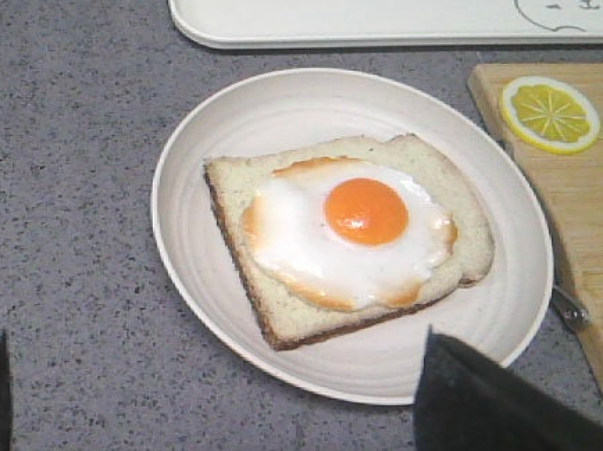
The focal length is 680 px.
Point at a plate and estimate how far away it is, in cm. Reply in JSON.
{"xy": [288, 108], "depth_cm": 39.5}
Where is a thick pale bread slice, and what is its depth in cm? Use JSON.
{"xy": [291, 322], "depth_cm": 30.9}
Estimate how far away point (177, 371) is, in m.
0.309
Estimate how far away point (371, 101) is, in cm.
39.6
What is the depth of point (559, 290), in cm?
34.7
